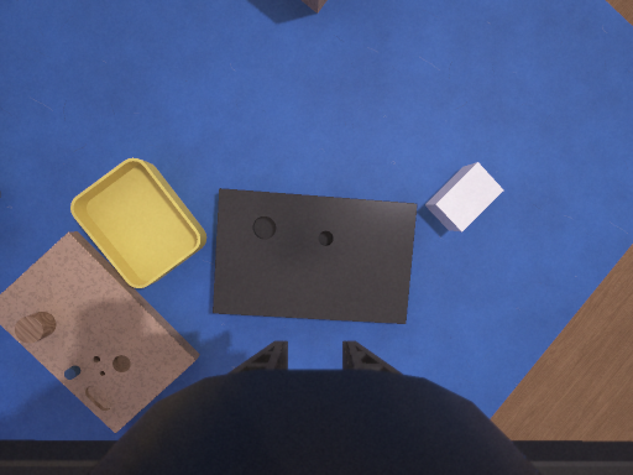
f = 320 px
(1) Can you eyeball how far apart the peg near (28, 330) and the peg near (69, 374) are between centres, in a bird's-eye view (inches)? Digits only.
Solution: 1.9
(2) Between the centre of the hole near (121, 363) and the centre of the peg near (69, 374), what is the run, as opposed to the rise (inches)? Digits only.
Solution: 1.5
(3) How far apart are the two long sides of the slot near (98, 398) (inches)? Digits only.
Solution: 0.5
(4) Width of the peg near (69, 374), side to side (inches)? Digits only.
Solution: 0.4
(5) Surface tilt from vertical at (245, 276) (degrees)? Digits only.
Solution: 90
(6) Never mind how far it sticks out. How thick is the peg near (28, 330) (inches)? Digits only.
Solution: 0.9
